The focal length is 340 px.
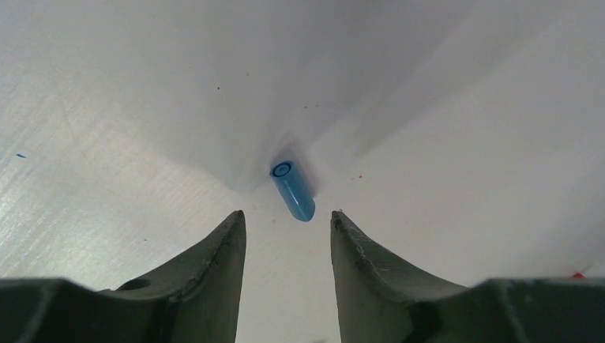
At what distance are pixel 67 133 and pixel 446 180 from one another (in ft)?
0.611

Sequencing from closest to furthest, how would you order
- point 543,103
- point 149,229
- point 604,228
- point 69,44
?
point 69,44, point 149,229, point 543,103, point 604,228

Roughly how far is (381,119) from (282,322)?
0.154m

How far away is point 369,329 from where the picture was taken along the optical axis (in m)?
0.072

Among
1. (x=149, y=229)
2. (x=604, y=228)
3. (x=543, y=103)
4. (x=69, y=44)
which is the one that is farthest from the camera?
(x=604, y=228)

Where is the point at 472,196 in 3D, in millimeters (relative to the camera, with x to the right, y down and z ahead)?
(106, 16, 213)

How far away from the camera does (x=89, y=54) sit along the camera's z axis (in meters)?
0.109

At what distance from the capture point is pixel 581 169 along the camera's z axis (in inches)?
9.19

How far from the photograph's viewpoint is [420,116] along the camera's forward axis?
16.5cm

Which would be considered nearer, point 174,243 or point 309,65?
point 309,65

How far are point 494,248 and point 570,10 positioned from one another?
0.546ft

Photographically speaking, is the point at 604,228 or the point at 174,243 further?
the point at 604,228

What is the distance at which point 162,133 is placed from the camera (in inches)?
5.16

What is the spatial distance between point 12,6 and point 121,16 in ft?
0.094

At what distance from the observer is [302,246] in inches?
7.57

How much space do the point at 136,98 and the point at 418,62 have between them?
0.380 ft

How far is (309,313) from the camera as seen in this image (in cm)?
23.2

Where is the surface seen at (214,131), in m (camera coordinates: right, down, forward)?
(-0.036, -0.016, 0.137)

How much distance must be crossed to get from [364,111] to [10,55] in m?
0.130

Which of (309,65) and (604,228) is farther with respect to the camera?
(604,228)

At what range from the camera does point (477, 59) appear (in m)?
0.157

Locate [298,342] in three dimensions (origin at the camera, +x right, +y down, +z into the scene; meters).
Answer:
(-0.003, 0.128, 0.251)

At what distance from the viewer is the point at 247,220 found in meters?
0.169
